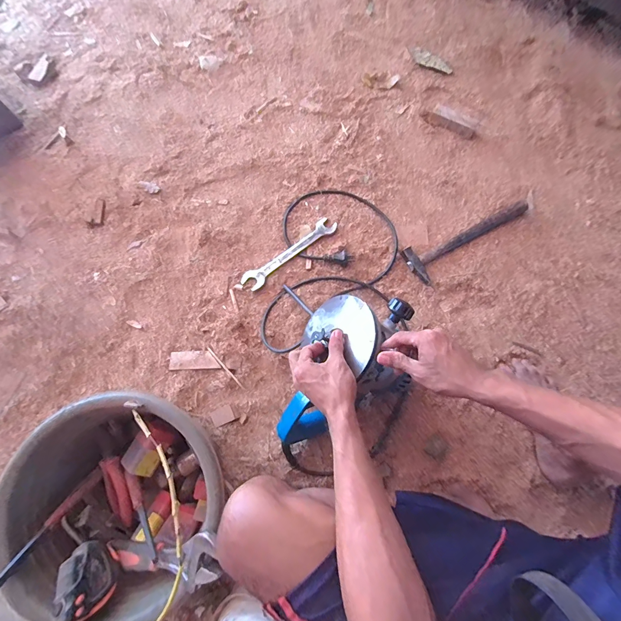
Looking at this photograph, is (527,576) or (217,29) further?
(217,29)

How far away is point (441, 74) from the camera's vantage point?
88.2 centimetres

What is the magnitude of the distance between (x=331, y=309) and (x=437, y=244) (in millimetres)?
328

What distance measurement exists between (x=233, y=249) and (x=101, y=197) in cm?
34.4

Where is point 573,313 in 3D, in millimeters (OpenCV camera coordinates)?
(537, 6, 677)

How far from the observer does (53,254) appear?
29.13 inches

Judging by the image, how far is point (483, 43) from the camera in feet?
3.066

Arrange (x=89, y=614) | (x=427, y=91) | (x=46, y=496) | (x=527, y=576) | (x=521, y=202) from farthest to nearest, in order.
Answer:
(x=427, y=91), (x=521, y=202), (x=46, y=496), (x=89, y=614), (x=527, y=576)

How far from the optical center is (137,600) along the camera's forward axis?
0.436m

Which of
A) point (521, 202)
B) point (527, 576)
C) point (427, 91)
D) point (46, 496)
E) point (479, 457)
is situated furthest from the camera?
point (427, 91)

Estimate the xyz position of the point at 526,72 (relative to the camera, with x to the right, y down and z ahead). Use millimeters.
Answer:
(586, -645, 900)

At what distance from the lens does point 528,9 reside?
0.966 metres

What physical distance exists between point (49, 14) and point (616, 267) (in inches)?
63.69

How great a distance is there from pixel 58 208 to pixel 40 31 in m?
0.607

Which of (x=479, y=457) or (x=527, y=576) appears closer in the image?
(x=527, y=576)

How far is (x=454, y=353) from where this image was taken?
0.408 m

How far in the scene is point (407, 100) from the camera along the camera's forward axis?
852 millimetres

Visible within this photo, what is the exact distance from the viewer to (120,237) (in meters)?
0.748

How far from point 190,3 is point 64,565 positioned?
4.420 ft

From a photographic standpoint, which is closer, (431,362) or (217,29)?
(431,362)

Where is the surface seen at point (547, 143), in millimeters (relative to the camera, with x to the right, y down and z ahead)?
(579, -410, 811)

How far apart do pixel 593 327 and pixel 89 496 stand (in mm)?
974

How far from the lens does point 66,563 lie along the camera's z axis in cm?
41.1
